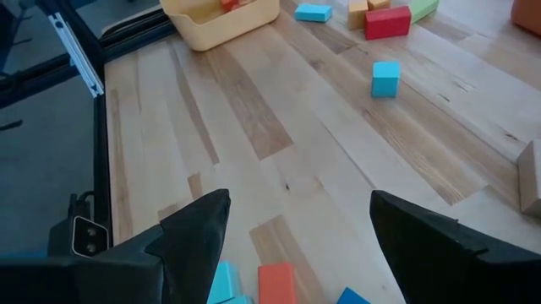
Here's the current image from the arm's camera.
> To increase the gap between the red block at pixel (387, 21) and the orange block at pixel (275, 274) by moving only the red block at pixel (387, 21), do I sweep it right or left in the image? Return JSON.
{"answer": "right"}
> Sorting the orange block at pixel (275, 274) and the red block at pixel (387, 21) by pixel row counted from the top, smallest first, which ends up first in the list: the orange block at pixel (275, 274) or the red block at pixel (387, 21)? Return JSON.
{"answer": "the red block"}
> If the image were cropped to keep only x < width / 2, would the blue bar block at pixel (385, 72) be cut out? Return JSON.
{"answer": "yes"}
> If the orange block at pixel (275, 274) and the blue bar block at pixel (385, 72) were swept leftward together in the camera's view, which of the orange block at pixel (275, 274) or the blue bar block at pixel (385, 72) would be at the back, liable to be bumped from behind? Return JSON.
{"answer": "the blue bar block"}
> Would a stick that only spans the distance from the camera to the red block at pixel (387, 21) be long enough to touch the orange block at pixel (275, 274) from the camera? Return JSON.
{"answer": "yes"}
